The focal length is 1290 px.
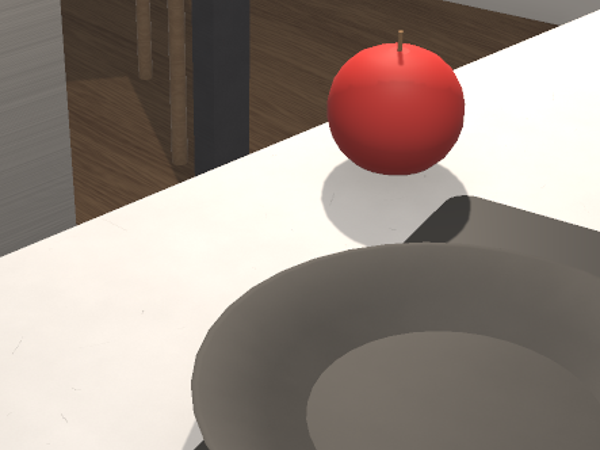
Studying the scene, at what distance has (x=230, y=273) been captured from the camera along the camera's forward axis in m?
0.582

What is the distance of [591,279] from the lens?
54.5 centimetres

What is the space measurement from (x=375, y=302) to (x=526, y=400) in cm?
7.9

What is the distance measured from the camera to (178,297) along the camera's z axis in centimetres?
56.4

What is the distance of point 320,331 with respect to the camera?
0.528 metres

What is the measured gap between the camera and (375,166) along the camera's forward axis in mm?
645

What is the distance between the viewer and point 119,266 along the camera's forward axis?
58.5 cm

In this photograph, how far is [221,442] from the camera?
45.0cm

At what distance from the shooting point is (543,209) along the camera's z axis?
0.640 meters

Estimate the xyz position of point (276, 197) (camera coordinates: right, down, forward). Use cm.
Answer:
(-1.1, -1.4, 64.4)

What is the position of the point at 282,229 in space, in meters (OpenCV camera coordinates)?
(-0.008, 0.002, 0.616)
